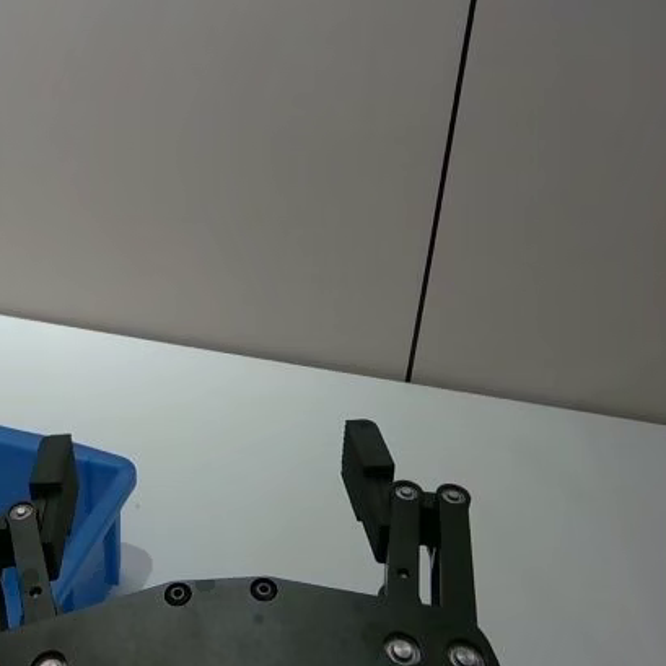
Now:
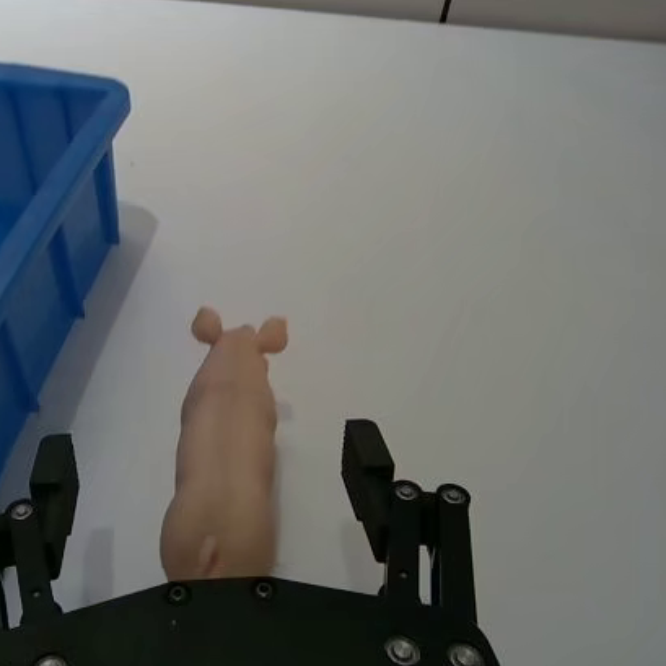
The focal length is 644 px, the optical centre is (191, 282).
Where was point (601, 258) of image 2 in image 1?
[528, 626]
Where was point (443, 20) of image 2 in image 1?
[408, 379]
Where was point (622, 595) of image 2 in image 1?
out of view
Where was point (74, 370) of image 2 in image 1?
out of view
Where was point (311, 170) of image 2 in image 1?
[285, 519]
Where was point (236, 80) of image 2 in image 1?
[232, 427]
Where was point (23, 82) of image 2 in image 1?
hidden
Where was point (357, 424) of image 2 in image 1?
on the gripper
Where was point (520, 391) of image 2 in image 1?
out of view
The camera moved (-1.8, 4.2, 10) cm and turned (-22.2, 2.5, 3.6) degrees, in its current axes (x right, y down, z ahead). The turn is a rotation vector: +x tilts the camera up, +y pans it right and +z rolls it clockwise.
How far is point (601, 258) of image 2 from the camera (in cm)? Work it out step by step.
Same point in image 1: (528, 626)
Lens distortion: small
Corrected for the turn = (528, 626) rotated by (22.2, -2.5, -3.6) degrees = (470, 328)
Disparity in x = 470 − 601 = -131 px
Pixels from centre = 470 − 191 = 279 px
Depth = (focal length × move right − pixels from centre × move ahead) / disparity = (644 × (-1.8) − 279 × 10) / (-131) = (-1159.2 − 2790) / (-131) = -3949.2 / (-131) = 30.1 cm
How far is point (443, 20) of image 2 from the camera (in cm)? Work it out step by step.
Same point in image 1: (408, 379)
Lens distortion: small
Corrected for the turn = (408, 379) rotated by (22.2, -2.5, -3.6) degrees = (379, 113)
Disparity in y = 113 − 20 = 93 px
Pixels from centre = 113 − 282 = -169 px
Depth = (focal length × move down − pixels from centre × move ahead) / disparity = (644 × 4.2 − (-169) × 10) / 93 = (2704.8 − (-1690)) / 93 = 4394.8 / 93 = 47.3 cm
